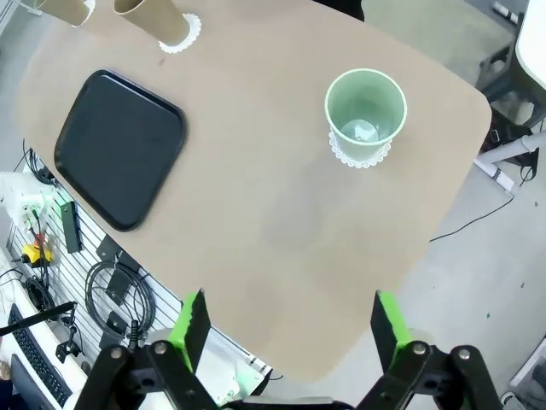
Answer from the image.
<question>How far would I have to move to get from the surface at column 316, row 25 to the surface at column 367, row 159 in a straight line, in inches?</question>
<answer>10.3</answer>
<question>Is the distance from the camera to the surface at column 435, row 100 greater than the distance to the surface at column 411, row 308?</question>
<answer>No.</answer>
<question>At what distance from the camera does the surface at column 491, row 262 appear, in inches?</question>
<answer>45.5</answer>
<question>How far from the camera would you say the surface at column 360, row 49 is, in inches?</question>
<answer>17.8</answer>
<question>What's the z-distance of the surface at column 316, row 25 from the camera, in inches?</question>
<answer>18.4</answer>
<question>What distance separates the surface at column 473, row 105 from the camera, in inches?</question>
<answer>16.1</answer>
<question>How far off is the surface at column 367, row 159 from whoever took this picture, in inches?</question>
<answer>17.1</answer>
